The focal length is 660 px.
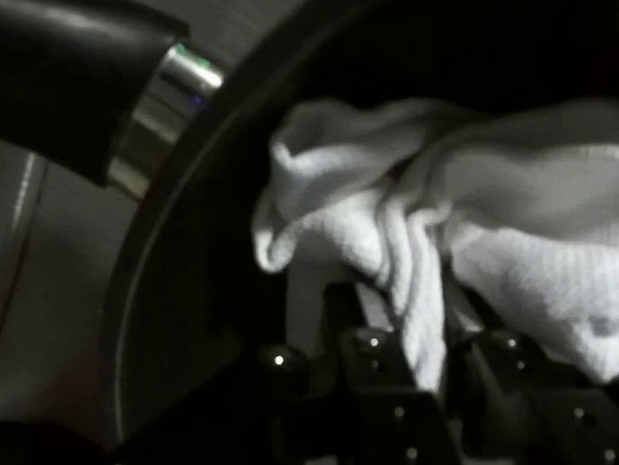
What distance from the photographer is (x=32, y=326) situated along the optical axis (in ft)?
0.82

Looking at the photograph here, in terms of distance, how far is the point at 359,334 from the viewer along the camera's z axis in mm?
131

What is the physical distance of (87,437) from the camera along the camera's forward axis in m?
0.28

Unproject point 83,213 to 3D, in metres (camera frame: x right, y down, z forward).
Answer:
(-0.075, -0.006, 0.214)

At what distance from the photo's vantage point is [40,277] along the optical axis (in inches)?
9.31

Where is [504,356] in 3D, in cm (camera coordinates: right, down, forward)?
(3.7, 2.3, 12.6)

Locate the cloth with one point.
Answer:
[561, 253]

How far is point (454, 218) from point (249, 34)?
0.224 feet

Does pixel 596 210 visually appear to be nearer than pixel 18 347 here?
Yes

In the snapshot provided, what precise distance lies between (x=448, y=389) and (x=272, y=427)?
47 mm

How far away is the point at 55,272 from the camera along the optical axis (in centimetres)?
23.3

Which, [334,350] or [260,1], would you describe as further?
[260,1]

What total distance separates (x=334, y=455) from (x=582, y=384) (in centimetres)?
4.7

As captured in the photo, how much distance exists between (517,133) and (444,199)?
2.3 cm

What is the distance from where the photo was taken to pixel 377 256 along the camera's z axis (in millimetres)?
156

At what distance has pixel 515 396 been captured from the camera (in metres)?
0.11

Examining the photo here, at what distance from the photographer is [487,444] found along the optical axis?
12.4 cm

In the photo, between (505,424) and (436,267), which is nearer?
(505,424)
